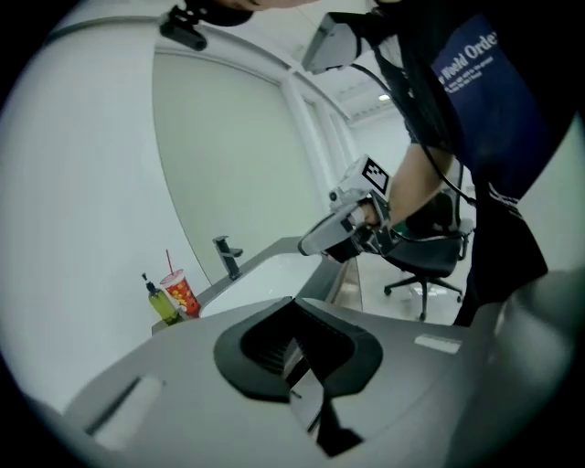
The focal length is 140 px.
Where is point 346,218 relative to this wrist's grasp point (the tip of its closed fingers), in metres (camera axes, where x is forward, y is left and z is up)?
(0.070, -0.067, 0.071)

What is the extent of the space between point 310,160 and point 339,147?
3.599ft

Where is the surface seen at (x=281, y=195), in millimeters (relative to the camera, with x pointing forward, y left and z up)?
(1229, 98, 337)

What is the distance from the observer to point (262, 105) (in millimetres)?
1125

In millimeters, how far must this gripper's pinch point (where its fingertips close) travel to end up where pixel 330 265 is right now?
338

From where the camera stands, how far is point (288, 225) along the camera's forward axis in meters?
1.270

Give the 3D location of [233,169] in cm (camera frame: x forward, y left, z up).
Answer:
(88.5, 41.2, 44.3)

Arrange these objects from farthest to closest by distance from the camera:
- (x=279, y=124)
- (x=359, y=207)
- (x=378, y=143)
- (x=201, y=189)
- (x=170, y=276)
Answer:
1. (x=378, y=143)
2. (x=279, y=124)
3. (x=201, y=189)
4. (x=170, y=276)
5. (x=359, y=207)

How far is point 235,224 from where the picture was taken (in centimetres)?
87.7

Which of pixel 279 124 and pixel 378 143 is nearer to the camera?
pixel 279 124

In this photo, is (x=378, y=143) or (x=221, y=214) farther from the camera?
(x=378, y=143)

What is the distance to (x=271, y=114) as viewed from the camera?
1208 millimetres

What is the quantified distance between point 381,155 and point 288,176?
3.894 m

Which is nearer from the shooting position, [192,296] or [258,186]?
[192,296]

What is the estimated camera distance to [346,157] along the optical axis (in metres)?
2.909

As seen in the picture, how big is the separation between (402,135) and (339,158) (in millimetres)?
2837

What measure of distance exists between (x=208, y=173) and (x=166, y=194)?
1.243ft

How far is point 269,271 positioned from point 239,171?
753mm

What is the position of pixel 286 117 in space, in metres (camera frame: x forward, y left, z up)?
(1.410, 0.065, 1.415)

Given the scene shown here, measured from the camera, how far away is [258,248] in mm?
998

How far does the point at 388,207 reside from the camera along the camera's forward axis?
183 millimetres

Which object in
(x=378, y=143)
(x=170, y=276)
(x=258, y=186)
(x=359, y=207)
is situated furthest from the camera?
(x=378, y=143)

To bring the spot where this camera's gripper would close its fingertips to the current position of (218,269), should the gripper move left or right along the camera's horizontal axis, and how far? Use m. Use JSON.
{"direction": "left", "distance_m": 0.451}

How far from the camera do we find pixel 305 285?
366 mm

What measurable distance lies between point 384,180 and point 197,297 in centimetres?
67.4

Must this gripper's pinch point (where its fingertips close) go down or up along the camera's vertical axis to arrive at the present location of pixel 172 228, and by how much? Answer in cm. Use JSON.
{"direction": "up", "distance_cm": 7.0}

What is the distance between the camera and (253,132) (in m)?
1.030
